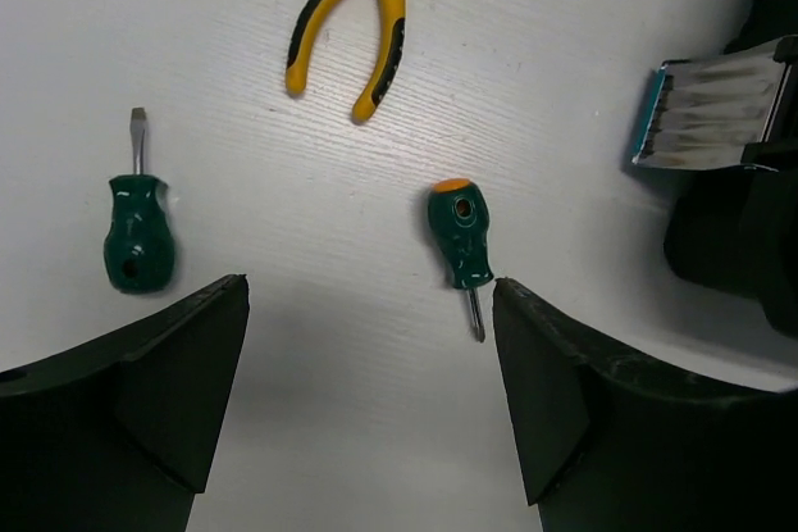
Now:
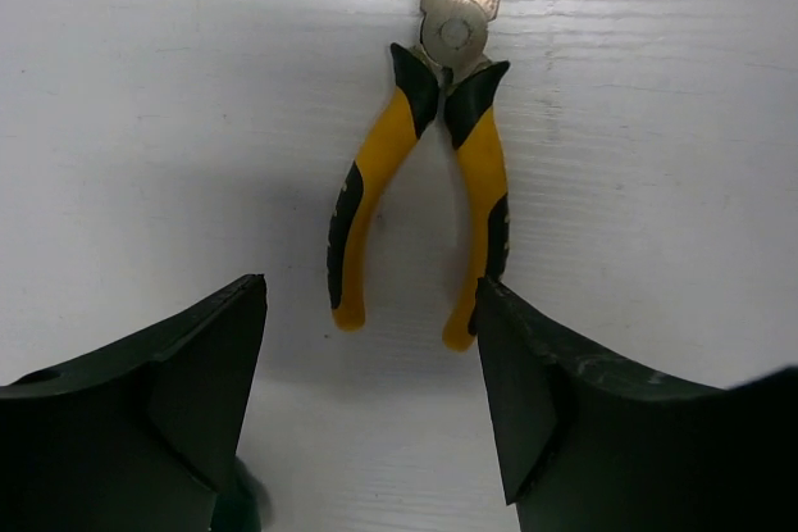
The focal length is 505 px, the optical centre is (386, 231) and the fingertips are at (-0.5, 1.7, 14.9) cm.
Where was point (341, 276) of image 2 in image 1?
[299, 45]
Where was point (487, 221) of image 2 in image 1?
[392, 27]
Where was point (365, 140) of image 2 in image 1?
out of view
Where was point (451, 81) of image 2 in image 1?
out of view
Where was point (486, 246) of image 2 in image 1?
[389, 41]
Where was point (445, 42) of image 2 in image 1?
out of view
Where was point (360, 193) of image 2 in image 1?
out of view
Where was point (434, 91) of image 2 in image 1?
out of view
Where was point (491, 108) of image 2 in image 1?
out of view
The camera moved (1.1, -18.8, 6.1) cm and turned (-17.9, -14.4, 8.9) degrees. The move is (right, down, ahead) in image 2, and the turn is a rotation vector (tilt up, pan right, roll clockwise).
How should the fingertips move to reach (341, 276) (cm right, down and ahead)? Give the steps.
Match in image 1: (299, 45)
Lens distortion: small
Without the rotation = (299, 45) rotated by (17.9, 14.4, -8.9) degrees = (377, -149)
Shift in y = -149 − 276 = -425 px
Pixels from centre = -149 − 231 = -380 px
Depth = (focal length × move down − pixels from centre × move ahead) ÷ shift = (505 × (-18.8) − (-380) × 6.1) ÷ (-425) = (-9494 − (-2318)) ÷ (-425) = -7176 ÷ (-425) = 16.9 cm
Right of the camera = (x − centre x) × depth ÷ focal length = (341 − 386) × 16.9 ÷ 505 = -1.5 cm
Down from the camera = (y − centre y) × depth ÷ focal length = (276 − 231) × 16.9 ÷ 505 = 1.5 cm
Offset = (right, down, depth) − fingertips = (-1.5, 1.5, 16.9) − (-0.5, 1.7, 14.9) = (-1.0, -0.2, 2.0) cm
If I closed now, would that point be between the fingertips? maybe
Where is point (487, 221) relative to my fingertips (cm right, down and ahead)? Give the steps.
Match in image 1: (392, 27)
Lens distortion: small
Without the rotation = (392, 27) rotated by (17.9, 14.4, -8.9) degrees = (483, -211)
Shift in y = -211 − 221 = -432 px
Pixels from centre = -211 − 231 = -442 px
Depth = (focal length × move down − pixels from centre × move ahead) ÷ shift = (505 × (-18.8) − (-442) × 6.1) ÷ (-432) = (-9494 − (-2696.2)) ÷ (-432) = -6797.8 ÷ (-432) = 15.7 cm
Right of the camera = (x − centre x) × depth ÷ focal length = (487 − 386) × 15.7 ÷ 505 = 3.1 cm
Down from the camera = (y − centre y) × depth ÷ focal length = (221 − 231) × 15.7 ÷ 505 = -0.3 cm
Offset = (right, down, depth) − fingertips = (3.1, -0.3, 15.7) − (-0.5, 1.7, 14.9) = (3.6, -2.0, 0.8) cm
If I closed now, would that point be between the fingertips? no
